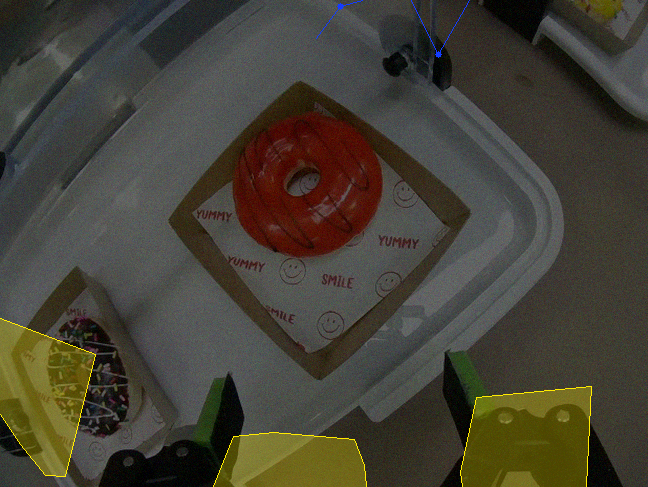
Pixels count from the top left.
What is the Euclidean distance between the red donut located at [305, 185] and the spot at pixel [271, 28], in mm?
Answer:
146 millimeters
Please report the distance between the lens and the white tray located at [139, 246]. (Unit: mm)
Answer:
264 millimeters
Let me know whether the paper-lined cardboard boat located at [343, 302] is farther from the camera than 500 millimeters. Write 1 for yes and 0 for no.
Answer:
0
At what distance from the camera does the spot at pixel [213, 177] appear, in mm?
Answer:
242 millimeters
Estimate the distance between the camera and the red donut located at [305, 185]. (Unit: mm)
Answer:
236 millimeters
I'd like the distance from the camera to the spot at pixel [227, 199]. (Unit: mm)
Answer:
245 millimeters
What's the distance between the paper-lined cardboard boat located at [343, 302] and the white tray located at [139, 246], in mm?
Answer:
159 millimeters
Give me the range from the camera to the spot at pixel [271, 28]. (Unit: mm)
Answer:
273 millimeters
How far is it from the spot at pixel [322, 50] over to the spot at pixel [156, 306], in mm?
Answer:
225 millimeters
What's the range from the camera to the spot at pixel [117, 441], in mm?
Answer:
243 millimeters
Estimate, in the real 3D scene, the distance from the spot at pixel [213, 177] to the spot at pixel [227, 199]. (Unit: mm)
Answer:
17 millimeters
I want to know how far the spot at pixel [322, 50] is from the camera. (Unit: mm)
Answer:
260 millimeters
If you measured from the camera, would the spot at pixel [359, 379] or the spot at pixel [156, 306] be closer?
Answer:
the spot at pixel [359, 379]
